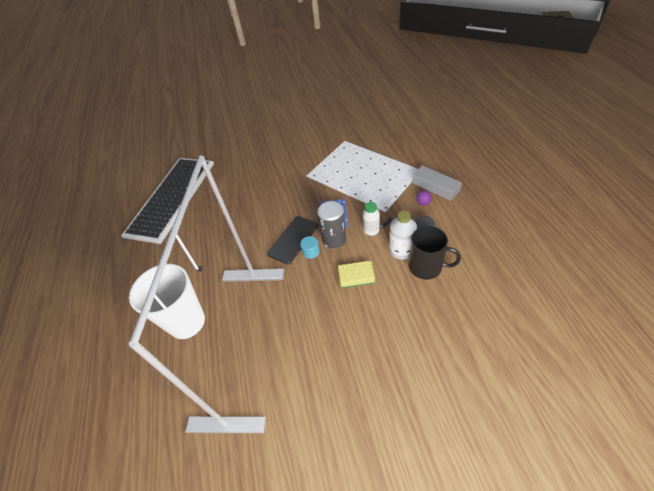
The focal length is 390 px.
Question: Need depth of the mug at 429,261 from the camera. Measure in metres. Just the number.
Answer: 0.902

Question: How far back from the lens is pixel 358,160 in metres? Just the number.
Answer: 1.270

Question: Is the sponge at 356,274 less than 2 meters away from where the picture was taken? (Y/N)
Answer: Y

Question: Depth estimate for the can at 332,225, please. Measure in metres. Just the number.
Answer: 0.972

